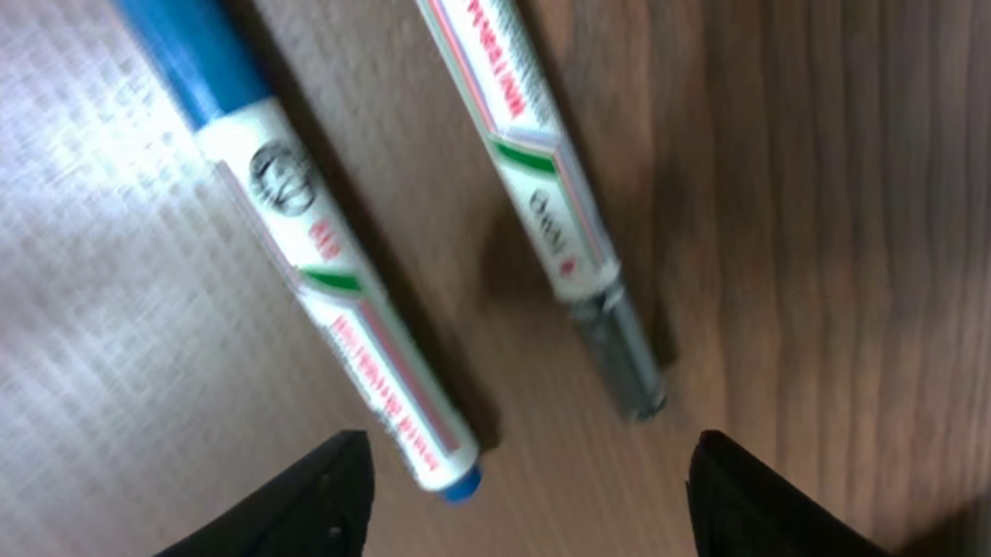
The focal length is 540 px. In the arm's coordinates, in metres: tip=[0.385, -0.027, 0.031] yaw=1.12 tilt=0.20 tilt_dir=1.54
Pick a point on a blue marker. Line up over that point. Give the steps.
Blue marker: pixel (249, 144)
Where the gripper would land: (492, 345)
Offset right in the picture ≈ -0.044 m
Offset up in the picture ≈ 0.053 m
Picture right, in the arm's axes = (cos(yaw), sin(yaw)) = (cos(1.12), sin(1.12)) = (0.436, 0.900)
Picture up, in the arm's axes = (-sin(yaw), cos(yaw)) = (-0.900, 0.436)
Move = offset right * picture right + offset up * picture up = -0.044 * (0.436, 0.900) + 0.053 * (-0.900, 0.436) = (-0.067, -0.016) m
New position = tip + move = (0.385, -0.027) + (-0.067, -0.016) = (0.318, -0.043) m
Distance to move = sqrt((-0.067)^2 + (-0.016)^2) = 0.069 m
Lined up before the move (within 0.02 m)? 0.069 >= 0.02, so no
